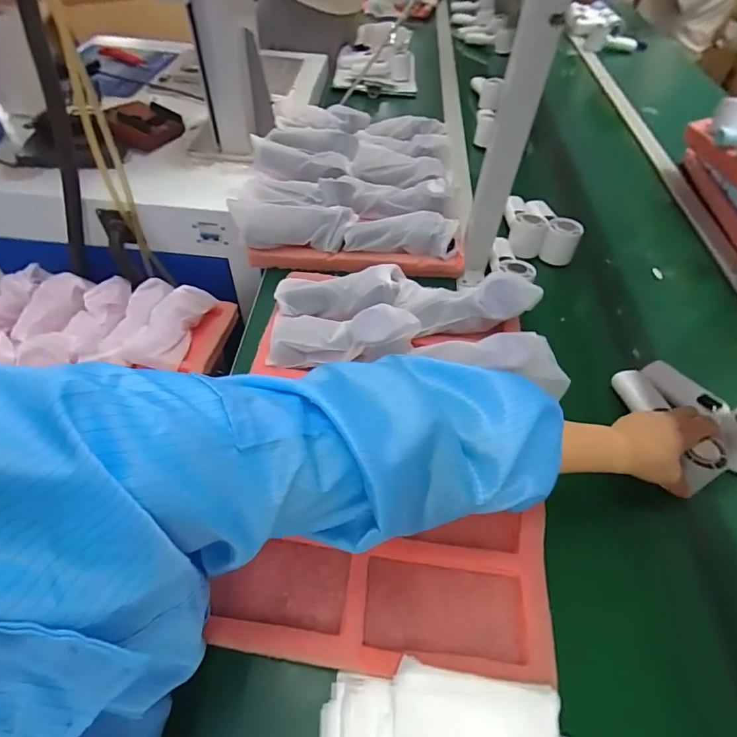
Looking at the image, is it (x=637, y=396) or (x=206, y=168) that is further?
(x=206, y=168)

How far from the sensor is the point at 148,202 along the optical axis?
29.01 inches

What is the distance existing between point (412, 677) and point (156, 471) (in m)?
0.278

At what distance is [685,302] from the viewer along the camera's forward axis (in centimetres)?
73.5

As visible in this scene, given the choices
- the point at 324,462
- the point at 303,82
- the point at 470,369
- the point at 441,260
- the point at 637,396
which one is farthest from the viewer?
the point at 303,82

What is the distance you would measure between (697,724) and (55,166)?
1.205m

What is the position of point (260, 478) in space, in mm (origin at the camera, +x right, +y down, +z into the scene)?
(-58, 60, 233)

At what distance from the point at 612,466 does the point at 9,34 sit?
1237mm

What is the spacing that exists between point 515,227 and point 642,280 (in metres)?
0.244

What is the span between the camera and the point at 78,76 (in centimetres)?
65.1

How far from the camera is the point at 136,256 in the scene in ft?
2.632

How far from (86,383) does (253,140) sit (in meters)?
0.695

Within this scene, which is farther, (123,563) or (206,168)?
(206,168)

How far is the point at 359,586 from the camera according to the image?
393mm

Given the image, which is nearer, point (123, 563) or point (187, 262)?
point (123, 563)

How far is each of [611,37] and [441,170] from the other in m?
0.961

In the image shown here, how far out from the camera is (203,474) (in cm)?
21.2

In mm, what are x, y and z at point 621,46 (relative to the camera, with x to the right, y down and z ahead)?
(698, -890, 1258)

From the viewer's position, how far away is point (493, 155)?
63.5 centimetres

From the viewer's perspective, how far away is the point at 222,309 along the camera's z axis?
78.3 centimetres

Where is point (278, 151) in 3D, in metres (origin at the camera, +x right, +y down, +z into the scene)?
(-0.153, -0.363, 0.745)

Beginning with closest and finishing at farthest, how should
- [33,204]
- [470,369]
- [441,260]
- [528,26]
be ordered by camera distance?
[470,369] < [528,26] < [441,260] < [33,204]

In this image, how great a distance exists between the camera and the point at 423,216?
2.186ft
